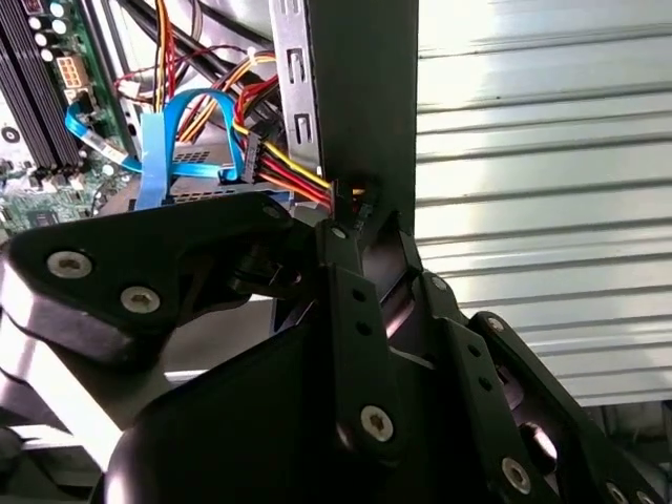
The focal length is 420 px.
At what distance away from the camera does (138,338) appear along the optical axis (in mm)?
65

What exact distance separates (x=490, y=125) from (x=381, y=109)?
21.7 centimetres

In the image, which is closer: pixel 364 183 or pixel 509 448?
pixel 509 448

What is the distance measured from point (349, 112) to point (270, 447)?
0.121 m

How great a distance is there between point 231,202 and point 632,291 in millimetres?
461

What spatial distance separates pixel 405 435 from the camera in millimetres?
65

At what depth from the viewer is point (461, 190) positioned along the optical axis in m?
0.362

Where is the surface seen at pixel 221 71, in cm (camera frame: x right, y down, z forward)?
(-6.6, -10.3, 24.0)

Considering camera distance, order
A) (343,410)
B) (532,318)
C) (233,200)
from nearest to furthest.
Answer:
(343,410) → (233,200) → (532,318)

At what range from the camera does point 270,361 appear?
0.248ft

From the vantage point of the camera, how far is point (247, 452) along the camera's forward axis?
0.195ft

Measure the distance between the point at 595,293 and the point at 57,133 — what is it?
0.504m

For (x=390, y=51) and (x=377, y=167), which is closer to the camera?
(x=390, y=51)

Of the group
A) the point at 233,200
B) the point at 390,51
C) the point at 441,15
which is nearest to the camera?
the point at 233,200

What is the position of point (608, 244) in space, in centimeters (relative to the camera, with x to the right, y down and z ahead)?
(26.2, -0.5, 39.3)

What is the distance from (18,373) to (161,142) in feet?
0.282

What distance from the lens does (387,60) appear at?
0.142 metres

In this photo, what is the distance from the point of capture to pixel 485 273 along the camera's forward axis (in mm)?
409

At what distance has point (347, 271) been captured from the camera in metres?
0.100

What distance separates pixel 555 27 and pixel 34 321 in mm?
353

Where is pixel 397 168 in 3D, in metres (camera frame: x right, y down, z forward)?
(0.025, -0.032, 0.163)

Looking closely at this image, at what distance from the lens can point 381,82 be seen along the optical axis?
146mm
